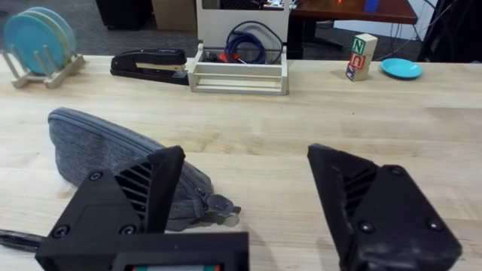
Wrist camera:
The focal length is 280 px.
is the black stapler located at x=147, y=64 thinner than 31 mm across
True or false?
False.
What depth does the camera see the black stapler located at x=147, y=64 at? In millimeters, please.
~555 mm.
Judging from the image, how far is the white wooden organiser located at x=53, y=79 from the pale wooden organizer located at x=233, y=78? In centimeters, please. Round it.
~36 cm.
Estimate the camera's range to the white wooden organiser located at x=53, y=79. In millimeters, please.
~544 mm.
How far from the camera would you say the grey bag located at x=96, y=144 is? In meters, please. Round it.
~0.30 m.
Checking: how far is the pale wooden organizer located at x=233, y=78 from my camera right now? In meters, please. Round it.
~0.54 m.
